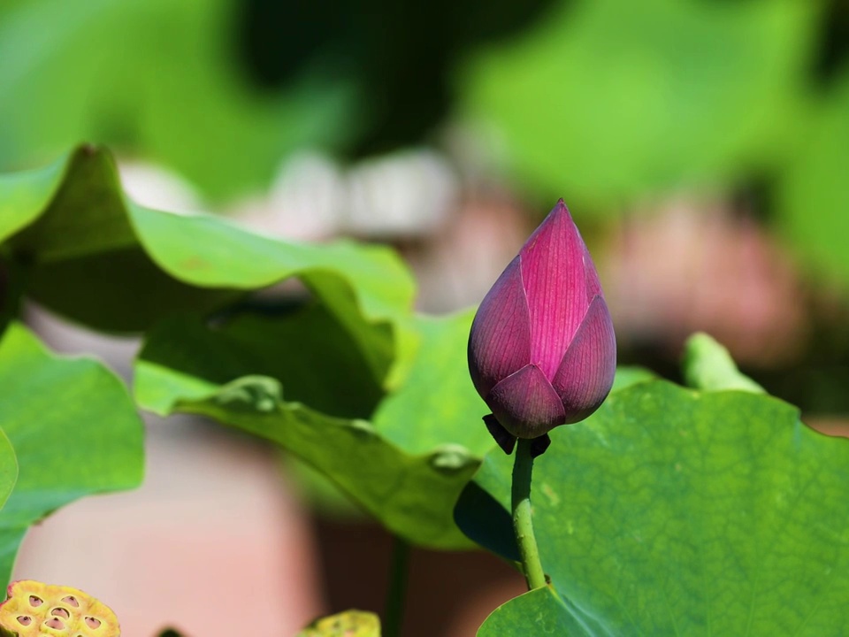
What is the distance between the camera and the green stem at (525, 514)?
30.4 inches
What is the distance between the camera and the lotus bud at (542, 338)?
30.3 inches
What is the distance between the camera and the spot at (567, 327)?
30.3 inches
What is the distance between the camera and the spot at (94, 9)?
82.6 inches
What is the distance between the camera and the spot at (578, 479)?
32.4 inches
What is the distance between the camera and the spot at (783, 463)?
32.6 inches
